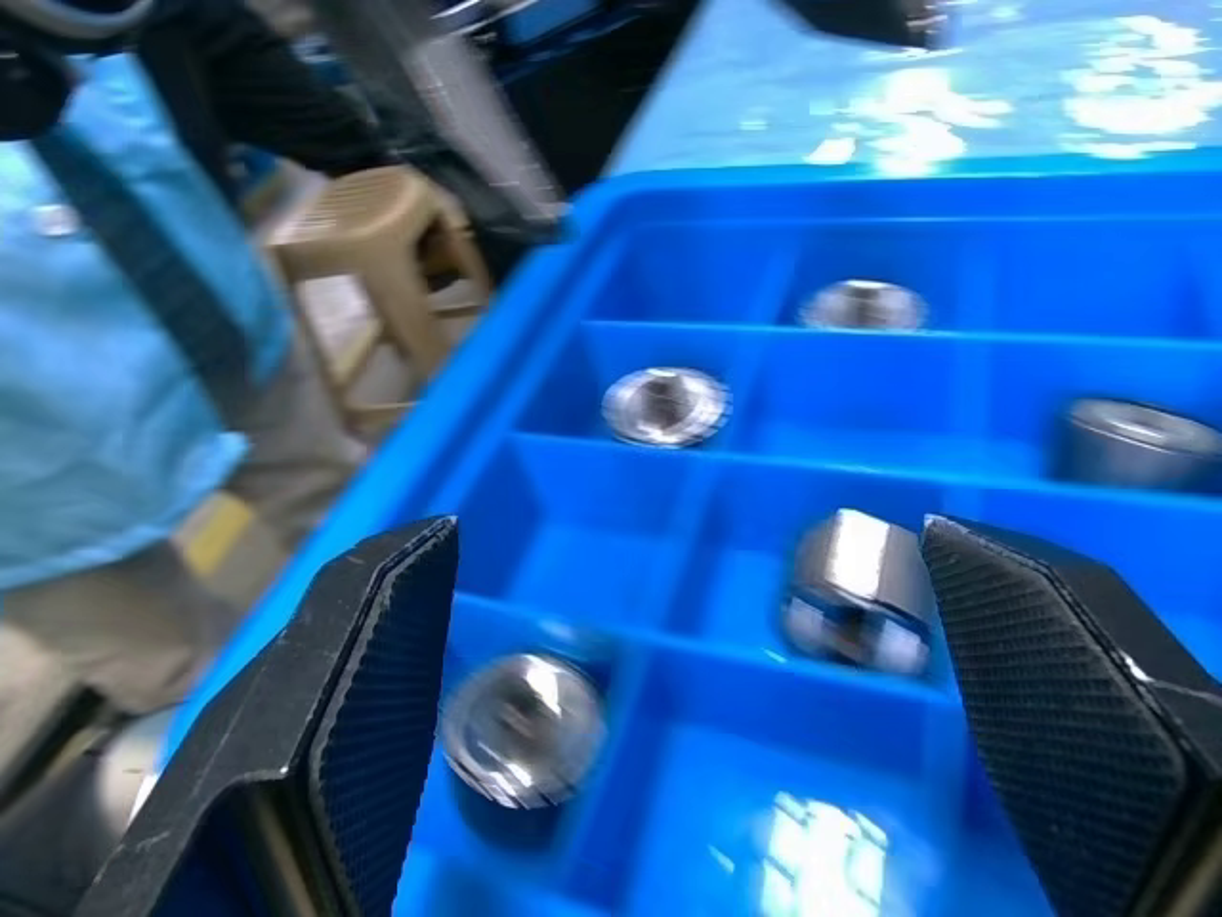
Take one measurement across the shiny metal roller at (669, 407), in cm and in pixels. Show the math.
Physical span ≈ 3.4 cm
Edge pixels: (604, 407), (728, 407)
Span in pixels = 728 − 604 = 124 px
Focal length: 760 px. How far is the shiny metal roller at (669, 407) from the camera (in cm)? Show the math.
Distance from the camera = focal length × physical span ÷ span in pixels = 760 × 3.4 ÷ 124 = 20.8 cm
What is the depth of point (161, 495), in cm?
62.8
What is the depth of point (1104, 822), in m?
0.07
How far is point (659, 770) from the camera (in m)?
0.15
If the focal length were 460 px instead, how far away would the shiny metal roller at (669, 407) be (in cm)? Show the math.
Distance from the camera = focal length × physical span ÷ span in pixels = 460 × 3.4 ÷ 124 = 12.6 cm
